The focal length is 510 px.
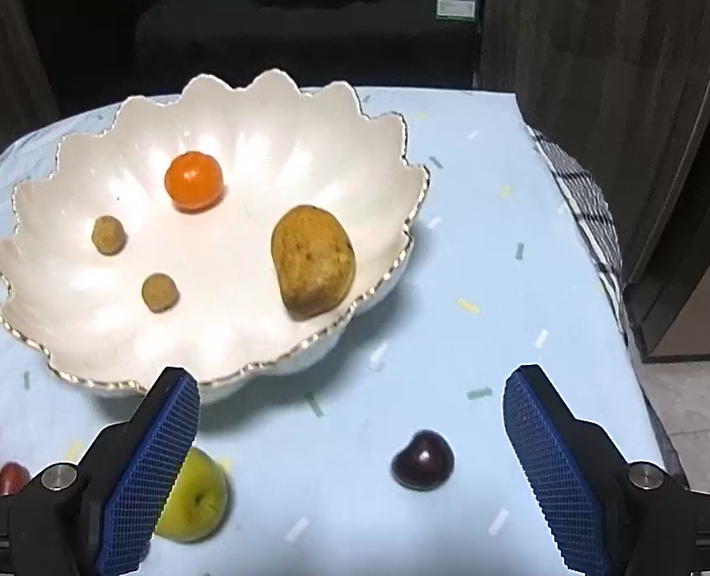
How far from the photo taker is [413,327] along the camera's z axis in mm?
300

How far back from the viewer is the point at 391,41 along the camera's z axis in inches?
20.73

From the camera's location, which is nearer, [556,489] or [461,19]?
[556,489]

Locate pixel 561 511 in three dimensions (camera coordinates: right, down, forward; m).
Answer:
(0.038, 0.042, 0.083)

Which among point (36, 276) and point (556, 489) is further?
point (36, 276)

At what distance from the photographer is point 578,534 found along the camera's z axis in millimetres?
75

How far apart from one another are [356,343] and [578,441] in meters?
0.214

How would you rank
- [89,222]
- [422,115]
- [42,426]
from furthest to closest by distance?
1. [422,115]
2. [89,222]
3. [42,426]

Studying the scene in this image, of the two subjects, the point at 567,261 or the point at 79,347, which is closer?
the point at 79,347

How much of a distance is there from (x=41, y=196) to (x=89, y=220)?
0.141ft

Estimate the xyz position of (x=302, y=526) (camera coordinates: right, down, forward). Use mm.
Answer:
(-25, 117, 228)

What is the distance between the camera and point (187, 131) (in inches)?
15.17

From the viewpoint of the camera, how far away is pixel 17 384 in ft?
0.913

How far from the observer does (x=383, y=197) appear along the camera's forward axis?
32.6cm

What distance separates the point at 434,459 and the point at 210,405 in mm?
128

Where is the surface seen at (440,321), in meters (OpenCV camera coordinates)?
(0.051, 0.020, 0.302)

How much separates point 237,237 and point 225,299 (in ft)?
0.179

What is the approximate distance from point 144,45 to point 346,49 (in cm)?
25.7

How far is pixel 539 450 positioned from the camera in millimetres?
96

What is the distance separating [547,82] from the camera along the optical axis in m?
0.540

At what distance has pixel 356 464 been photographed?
249mm

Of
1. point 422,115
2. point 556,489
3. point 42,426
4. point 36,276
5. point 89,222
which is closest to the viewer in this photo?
point 556,489

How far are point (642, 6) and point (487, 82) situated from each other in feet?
0.699
